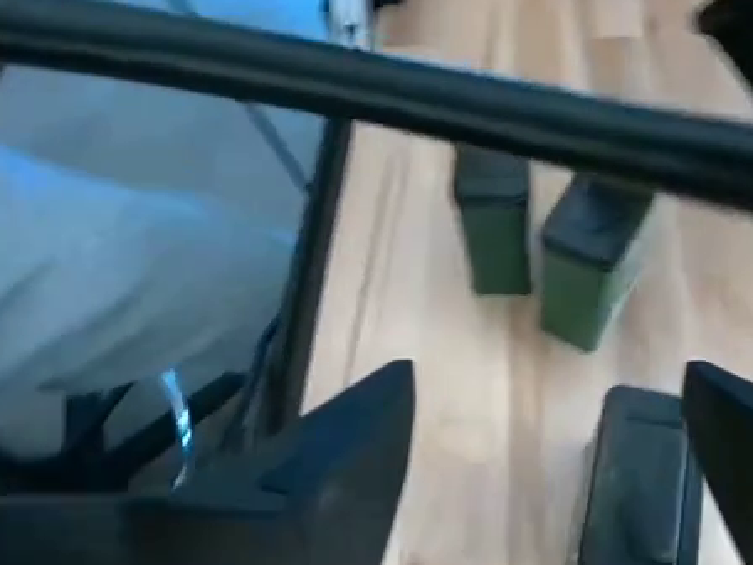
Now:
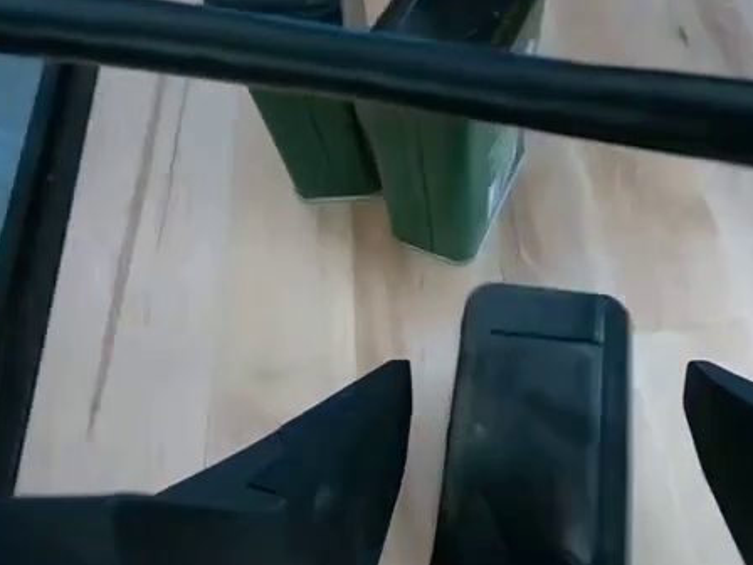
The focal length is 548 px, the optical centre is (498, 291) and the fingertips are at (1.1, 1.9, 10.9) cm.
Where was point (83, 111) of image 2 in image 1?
[330, 225]
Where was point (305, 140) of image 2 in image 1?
[483, 249]
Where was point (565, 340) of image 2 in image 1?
[665, 425]
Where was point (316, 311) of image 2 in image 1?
[482, 381]
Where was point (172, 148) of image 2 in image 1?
[388, 254]
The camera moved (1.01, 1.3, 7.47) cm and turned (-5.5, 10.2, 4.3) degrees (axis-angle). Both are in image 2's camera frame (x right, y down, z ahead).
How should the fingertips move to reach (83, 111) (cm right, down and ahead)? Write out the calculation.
In image 1: (330, 225)
Lens distortion: small
With the camera's turn undone = (330, 225) rotated by (5.5, -10.2, -4.3) degrees = (205, 181)
Disparity in x = 205 - 83 = 122 px
Pixels from centre = 205 - 498 = -293 px
Depth = (focal length * move right - pixels from centre * move ahead) / disparity = (548 * 1.01 - (-293) * 7.47) / 122 = (553.48 - (-2188.71)) / 122 = 2742.19 / 122 = 22.5 cm
Right of the camera ≈ -17.3 cm
Down from the camera ≈ -7.5 cm
Offset = (right, down, depth) - fingertips = (-17.3, -7.5, 22.5) - (1.1, 1.9, 10.9) = (-18.4, -9.4, 11.6) cm
Between the fingers? no
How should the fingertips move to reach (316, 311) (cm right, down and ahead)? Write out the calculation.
In image 1: (482, 381)
Lens distortion: small
With the camera's turn undone = (482, 381) rotated by (5.5, -10.2, -4.3) degrees = (389, 333)
Disparity in x = 389 - 316 = 73 px
Pixels from centre = 389 - 498 = -109 px
Depth = (focal length * move right - pixels from centre * move ahead) / disparity = (548 * 1.01 - (-109) * 7.47) / 73 = (553.48 - (-814.23)) / 73 = 1367.71 / 73 = 18.7 cm
Right of the camera = (x - centre x) * depth / focal length = (316 - 498) * 18.7 / 548 = -6.2 cm
Down from the camera = (y - centre y) * depth / focal length = (311 - 291) * 18.7 / 548 = 0.7 cm
Offset = (right, down, depth) - fingertips = (-6.2, 0.7, 18.7) - (1.1, 1.9, 10.9) = (-7.3, -1.2, 7.8) cm
Between the fingers? no
